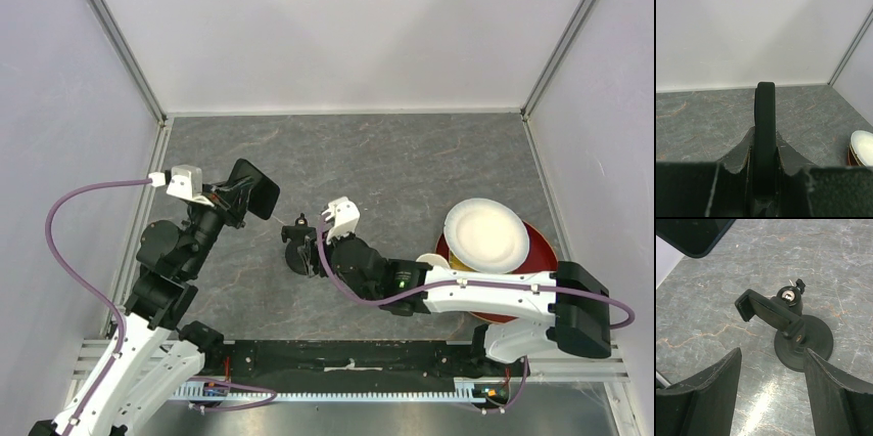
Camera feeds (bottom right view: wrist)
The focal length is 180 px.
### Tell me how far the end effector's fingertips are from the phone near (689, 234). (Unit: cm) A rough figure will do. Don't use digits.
eleven centimetres

